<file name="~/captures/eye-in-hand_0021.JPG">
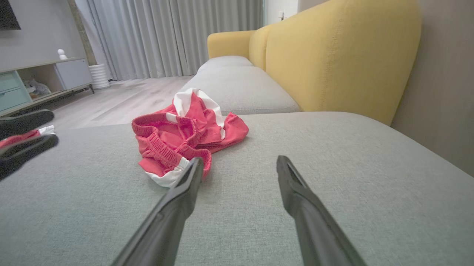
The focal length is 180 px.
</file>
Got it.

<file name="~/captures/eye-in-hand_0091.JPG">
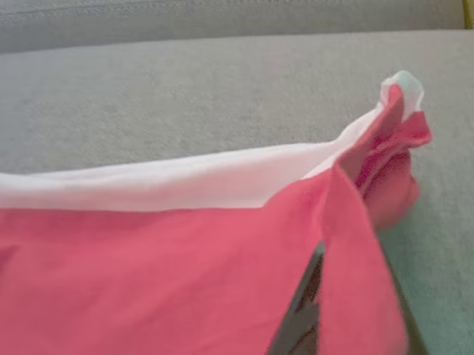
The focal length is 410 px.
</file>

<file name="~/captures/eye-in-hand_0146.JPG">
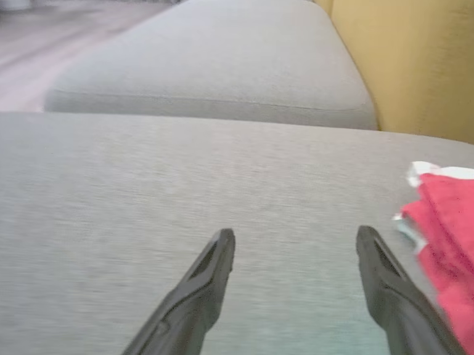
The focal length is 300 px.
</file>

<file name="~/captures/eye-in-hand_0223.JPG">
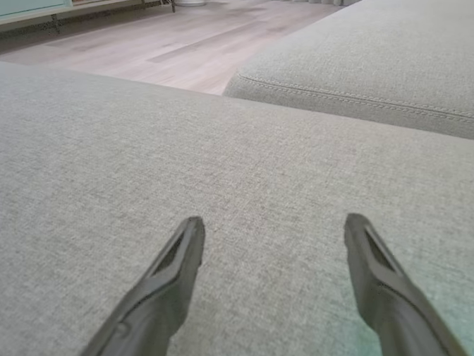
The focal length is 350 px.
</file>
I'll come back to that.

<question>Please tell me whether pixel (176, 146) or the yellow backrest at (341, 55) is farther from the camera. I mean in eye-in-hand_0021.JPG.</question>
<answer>the yellow backrest at (341, 55)</answer>
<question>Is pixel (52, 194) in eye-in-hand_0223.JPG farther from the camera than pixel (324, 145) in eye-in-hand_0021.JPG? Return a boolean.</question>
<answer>false</answer>
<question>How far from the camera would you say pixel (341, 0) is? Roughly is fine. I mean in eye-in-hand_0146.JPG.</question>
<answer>108 centimeters</answer>
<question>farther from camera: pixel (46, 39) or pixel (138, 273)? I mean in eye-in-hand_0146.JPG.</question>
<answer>pixel (46, 39)</answer>
